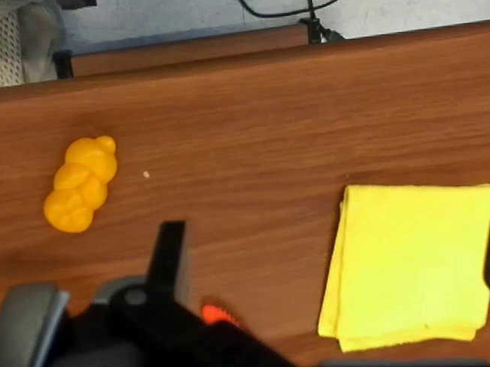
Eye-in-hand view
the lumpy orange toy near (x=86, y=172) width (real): 4.1 cm.
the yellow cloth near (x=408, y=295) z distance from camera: 53.7 cm.
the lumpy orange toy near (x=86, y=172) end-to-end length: 7.9 cm.
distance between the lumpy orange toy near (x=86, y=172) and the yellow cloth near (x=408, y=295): 32.4 cm.
